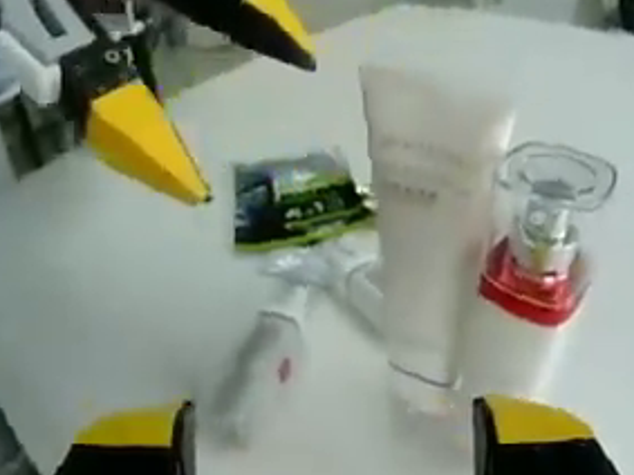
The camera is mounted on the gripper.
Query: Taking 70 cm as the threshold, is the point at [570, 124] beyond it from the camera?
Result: no
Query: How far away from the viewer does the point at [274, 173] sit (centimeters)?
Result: 48.8
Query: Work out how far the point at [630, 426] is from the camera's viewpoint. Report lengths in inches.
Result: 8.5
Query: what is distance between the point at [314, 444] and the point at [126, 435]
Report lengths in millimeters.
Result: 182
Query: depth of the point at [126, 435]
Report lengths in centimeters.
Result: 8.9
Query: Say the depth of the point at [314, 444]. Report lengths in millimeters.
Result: 251
